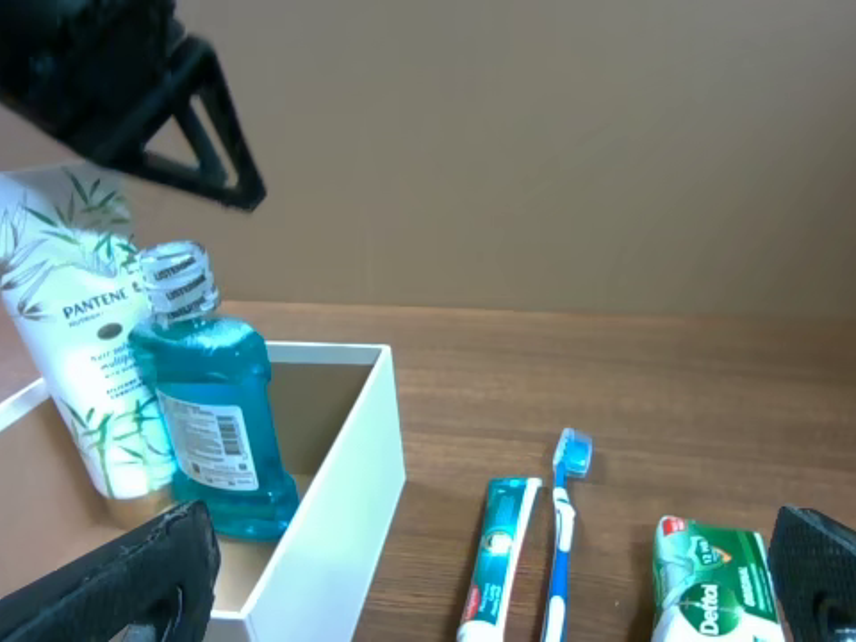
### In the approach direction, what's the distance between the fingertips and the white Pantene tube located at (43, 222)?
19.9 cm.

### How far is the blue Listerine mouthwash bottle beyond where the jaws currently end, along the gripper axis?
17.8 cm.

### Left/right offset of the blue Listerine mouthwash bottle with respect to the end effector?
Left 15.3 cm.

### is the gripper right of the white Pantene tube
Yes.

